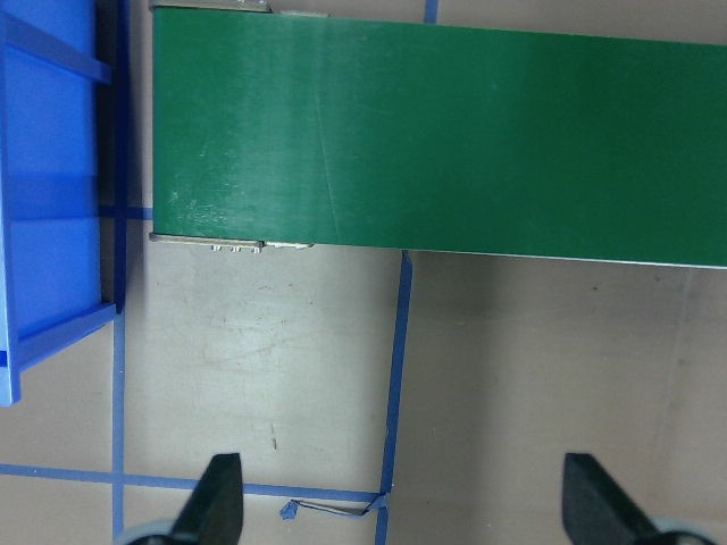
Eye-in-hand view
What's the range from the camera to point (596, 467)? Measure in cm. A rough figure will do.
around 13 cm
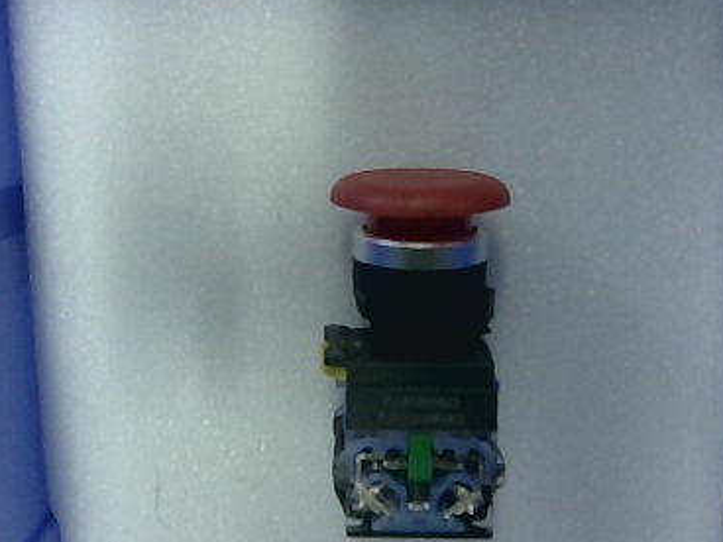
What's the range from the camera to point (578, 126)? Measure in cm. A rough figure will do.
around 22 cm
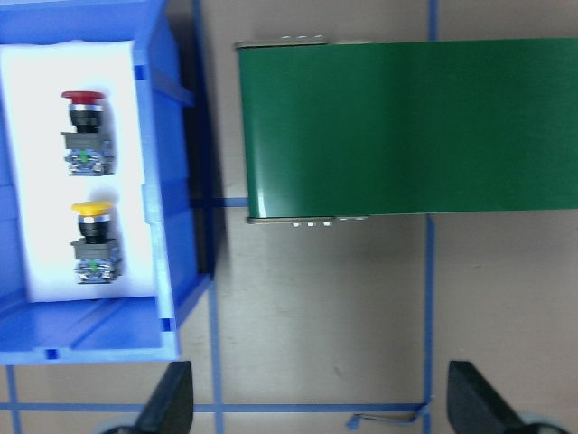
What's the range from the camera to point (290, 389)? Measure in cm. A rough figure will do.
around 48 cm
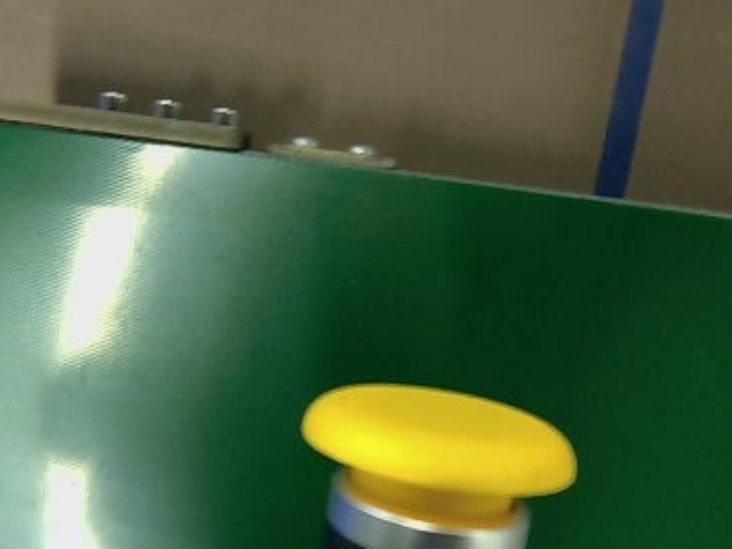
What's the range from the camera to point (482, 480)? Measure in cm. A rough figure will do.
around 13 cm
